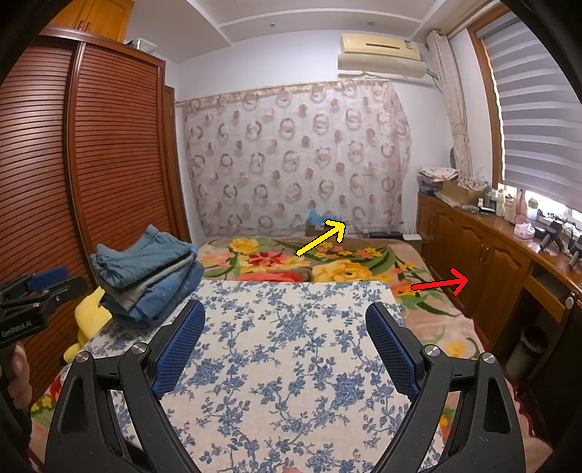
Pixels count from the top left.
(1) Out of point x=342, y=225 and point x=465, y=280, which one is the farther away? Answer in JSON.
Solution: {"answer": "point x=342, y=225"}
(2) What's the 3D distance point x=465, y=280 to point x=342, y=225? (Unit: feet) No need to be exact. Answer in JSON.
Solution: {"answer_ft": 4}
